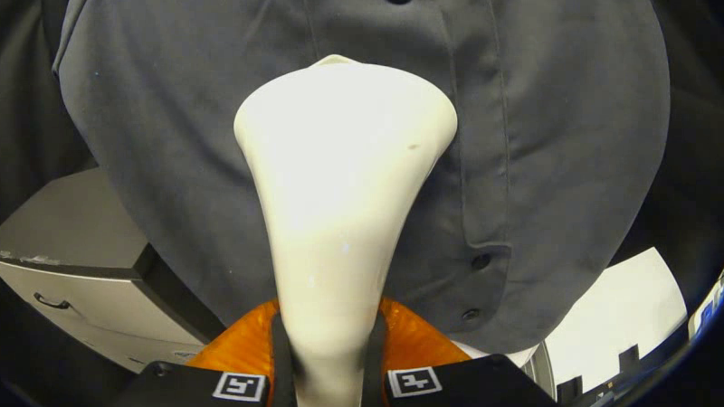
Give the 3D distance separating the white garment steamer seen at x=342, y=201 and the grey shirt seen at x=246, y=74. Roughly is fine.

97 millimetres

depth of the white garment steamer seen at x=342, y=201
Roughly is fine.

104 millimetres

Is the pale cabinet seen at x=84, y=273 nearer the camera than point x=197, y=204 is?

no

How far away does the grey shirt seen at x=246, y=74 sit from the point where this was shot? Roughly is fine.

133 millimetres

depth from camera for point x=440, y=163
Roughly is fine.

165 millimetres

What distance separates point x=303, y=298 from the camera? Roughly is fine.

103 millimetres

